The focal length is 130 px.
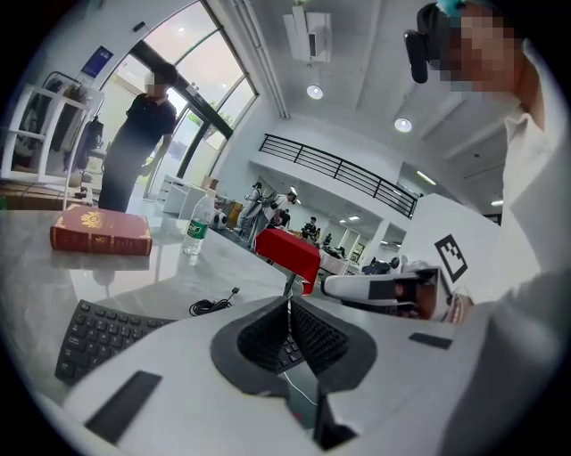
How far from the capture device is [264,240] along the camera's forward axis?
4.836ft

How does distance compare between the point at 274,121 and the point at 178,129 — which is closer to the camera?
the point at 178,129

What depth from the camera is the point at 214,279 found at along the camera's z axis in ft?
1.166

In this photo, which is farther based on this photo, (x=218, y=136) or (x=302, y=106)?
(x=302, y=106)

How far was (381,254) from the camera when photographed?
534.0 centimetres

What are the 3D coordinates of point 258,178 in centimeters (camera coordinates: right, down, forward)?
(-113.8, -201.8, 537.2)

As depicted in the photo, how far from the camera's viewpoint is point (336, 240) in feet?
19.617

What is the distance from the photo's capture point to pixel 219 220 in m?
2.864

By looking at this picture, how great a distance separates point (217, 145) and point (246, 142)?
3.195 ft

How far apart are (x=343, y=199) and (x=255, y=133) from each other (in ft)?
11.973

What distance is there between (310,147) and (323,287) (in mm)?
4890

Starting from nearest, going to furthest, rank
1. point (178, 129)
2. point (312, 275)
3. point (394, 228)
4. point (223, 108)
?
point (312, 275), point (178, 129), point (223, 108), point (394, 228)

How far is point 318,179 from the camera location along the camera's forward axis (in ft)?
13.512

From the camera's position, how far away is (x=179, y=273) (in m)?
0.294

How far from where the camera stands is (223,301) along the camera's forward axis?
27.0 cm

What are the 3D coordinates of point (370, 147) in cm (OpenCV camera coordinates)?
(286.5, -269.7, 373.4)

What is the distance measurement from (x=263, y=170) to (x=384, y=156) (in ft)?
14.345
